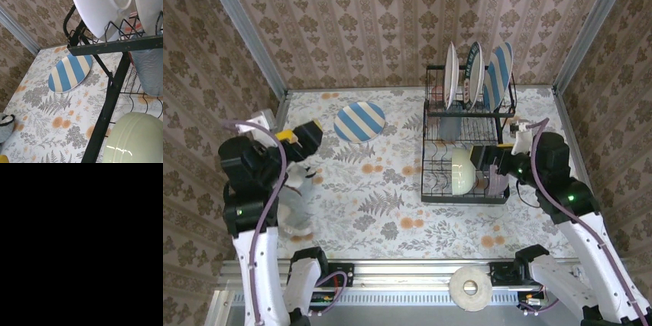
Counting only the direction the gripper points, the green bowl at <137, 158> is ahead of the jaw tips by 94 mm.
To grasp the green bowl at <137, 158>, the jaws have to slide right.
